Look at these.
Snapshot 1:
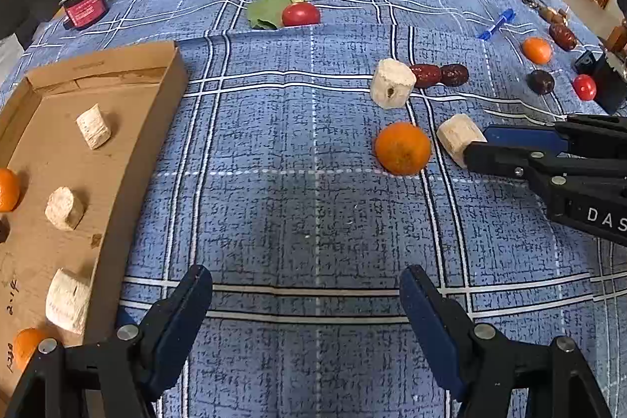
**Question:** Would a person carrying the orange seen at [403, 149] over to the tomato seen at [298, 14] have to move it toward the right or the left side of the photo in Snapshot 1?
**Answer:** left

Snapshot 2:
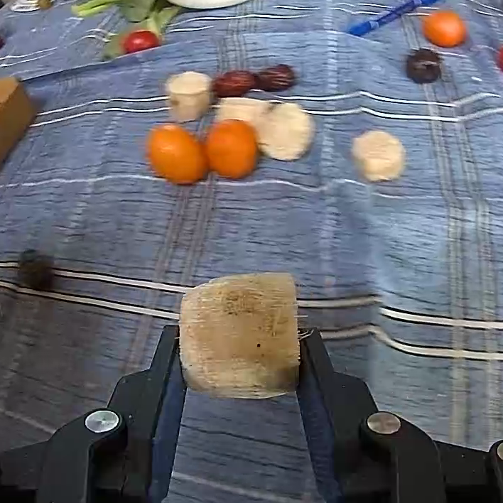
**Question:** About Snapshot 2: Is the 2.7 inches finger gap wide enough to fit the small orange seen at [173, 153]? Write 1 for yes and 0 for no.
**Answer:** 1

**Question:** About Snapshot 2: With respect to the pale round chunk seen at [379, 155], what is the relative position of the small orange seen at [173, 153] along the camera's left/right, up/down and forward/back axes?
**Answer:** 4.4 inches left, then 0.1 inches up, then 0.7 inches forward

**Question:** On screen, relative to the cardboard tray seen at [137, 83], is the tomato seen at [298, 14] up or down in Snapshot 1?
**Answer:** up

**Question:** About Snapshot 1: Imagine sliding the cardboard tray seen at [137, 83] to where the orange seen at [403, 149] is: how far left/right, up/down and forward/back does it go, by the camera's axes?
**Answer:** 7.8 inches right, then 2.6 inches down, then 2.2 inches back

